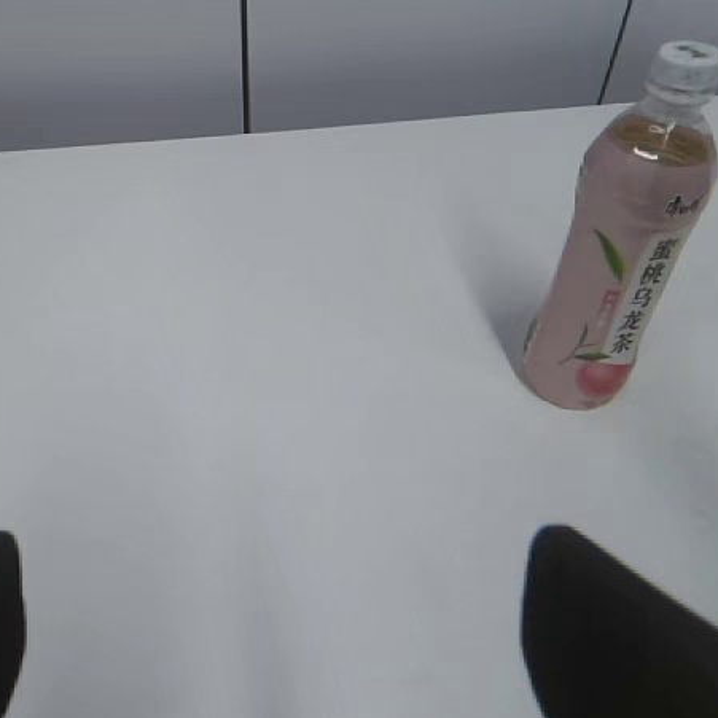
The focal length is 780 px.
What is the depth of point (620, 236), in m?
0.384
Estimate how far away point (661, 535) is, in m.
0.393
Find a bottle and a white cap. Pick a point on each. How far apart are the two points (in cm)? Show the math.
Bottle: at (647, 175), depth ≈ 36.1 cm
White cap: at (686, 72), depth ≈ 33.7 cm
Difference across the image ≈ 3.9 cm
Depth difference = 36.1 − 33.7 = 2.4 cm
Total distance = √(difference across the image² + depth difference²) = √(3.9² + 2.4²) = 4.6 cm
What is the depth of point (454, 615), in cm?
36.1
